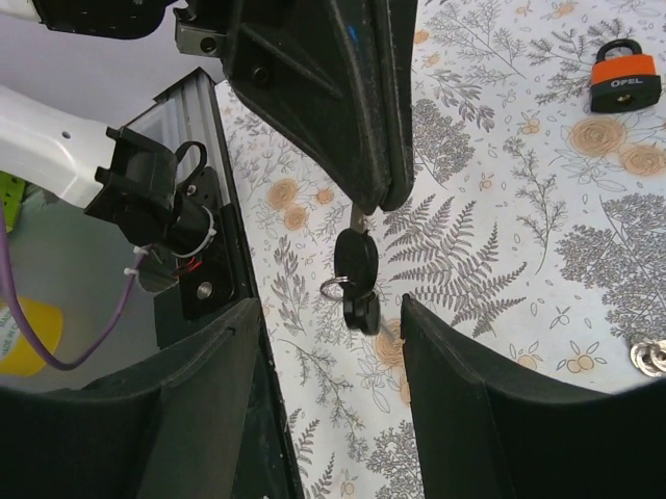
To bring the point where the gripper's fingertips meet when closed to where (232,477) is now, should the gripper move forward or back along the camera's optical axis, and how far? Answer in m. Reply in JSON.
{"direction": "back", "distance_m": 0.038}

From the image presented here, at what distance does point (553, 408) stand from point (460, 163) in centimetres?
36.0

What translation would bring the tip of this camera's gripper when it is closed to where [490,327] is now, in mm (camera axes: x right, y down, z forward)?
(121, 37, 161)

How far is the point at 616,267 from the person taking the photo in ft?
0.954

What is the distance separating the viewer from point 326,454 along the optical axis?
0.325 m

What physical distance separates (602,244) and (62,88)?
2.331 feet

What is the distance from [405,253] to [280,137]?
0.232m

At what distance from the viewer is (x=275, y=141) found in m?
0.499

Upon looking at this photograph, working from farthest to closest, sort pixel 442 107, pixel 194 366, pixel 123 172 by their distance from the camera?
1. pixel 442 107
2. pixel 123 172
3. pixel 194 366

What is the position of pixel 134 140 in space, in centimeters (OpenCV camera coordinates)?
(-18.0, -10.3, 36.8)

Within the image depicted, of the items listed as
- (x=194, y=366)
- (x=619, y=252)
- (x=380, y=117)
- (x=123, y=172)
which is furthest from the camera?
(x=123, y=172)

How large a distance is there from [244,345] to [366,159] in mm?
67

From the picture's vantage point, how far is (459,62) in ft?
1.401

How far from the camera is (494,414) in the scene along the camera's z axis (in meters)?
0.063

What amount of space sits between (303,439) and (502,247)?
227mm

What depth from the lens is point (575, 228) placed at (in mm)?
313

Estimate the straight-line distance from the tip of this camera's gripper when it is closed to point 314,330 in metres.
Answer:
0.230

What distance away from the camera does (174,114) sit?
2.046 feet

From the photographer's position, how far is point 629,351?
0.880 ft

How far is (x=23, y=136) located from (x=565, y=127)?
437 millimetres

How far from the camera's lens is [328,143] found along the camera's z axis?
0.446 ft

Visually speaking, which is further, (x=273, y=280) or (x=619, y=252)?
(x=273, y=280)

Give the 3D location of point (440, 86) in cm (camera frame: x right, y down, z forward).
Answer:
(11.2, -17.5, 42.5)

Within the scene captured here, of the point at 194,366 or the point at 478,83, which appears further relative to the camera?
the point at 478,83

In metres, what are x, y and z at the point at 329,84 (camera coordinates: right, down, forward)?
(-0.001, -0.053, 0.128)

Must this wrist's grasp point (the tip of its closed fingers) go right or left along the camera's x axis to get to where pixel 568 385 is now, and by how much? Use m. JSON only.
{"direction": "right", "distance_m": 0.044}

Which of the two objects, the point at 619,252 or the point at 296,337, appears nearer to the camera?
the point at 619,252
